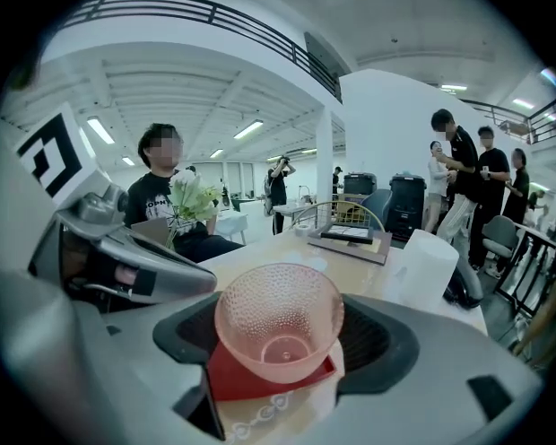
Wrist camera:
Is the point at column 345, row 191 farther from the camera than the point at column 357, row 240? yes
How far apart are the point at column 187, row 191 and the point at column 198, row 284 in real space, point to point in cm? 23.3 centimeters
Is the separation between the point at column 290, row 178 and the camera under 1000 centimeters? yes
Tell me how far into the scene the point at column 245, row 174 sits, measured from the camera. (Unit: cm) 499.9 centimeters
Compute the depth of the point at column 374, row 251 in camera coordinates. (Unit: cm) 28.7 centimeters
